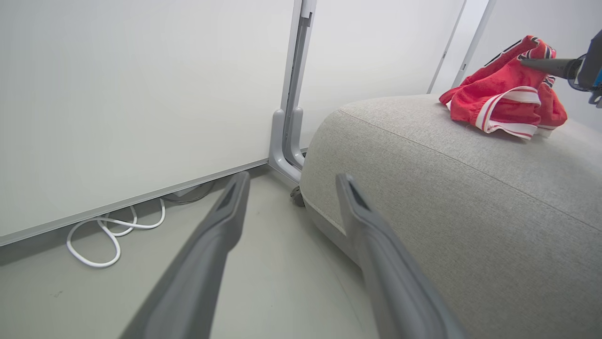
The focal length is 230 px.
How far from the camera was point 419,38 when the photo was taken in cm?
101.7

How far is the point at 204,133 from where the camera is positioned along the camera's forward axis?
1.812ft

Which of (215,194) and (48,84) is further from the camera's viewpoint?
(215,194)

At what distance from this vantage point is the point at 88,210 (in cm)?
45.1

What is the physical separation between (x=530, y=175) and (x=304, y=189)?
0.377m

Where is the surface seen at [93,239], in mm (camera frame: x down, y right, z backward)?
(168, -447, -480)

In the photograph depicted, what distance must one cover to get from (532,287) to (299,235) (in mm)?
435

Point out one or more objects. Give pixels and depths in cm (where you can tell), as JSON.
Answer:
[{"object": "red jersey", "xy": [505, 100], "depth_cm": 32.0}, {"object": "white cable", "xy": [113, 231]}, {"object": "grey seat", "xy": [470, 197], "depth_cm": 28.7}]

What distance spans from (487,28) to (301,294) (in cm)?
145.1

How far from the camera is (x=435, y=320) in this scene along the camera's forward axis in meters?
0.045

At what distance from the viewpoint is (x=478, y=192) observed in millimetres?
283

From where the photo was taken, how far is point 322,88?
2.522 feet

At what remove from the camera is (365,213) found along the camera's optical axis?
7.2cm

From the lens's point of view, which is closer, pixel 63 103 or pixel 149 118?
pixel 63 103

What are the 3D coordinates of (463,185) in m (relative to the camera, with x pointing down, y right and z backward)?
(0.031, 0.211, -0.294)

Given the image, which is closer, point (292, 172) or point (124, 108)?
point (124, 108)

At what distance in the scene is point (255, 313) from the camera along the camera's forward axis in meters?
0.414

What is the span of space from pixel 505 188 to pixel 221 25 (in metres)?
0.547
